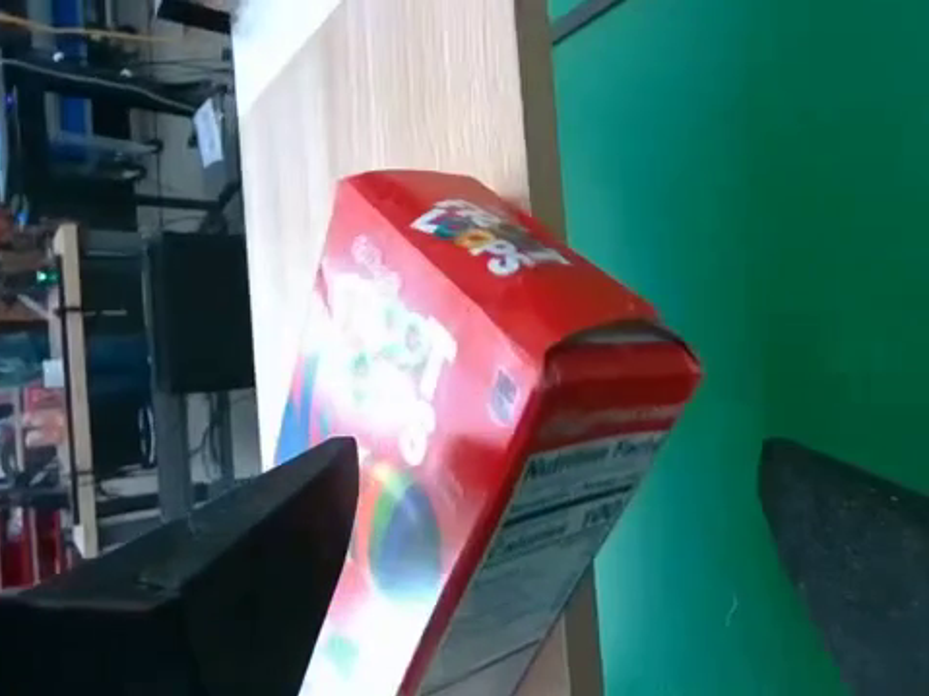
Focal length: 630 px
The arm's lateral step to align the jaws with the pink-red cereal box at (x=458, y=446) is 2 cm to the left.
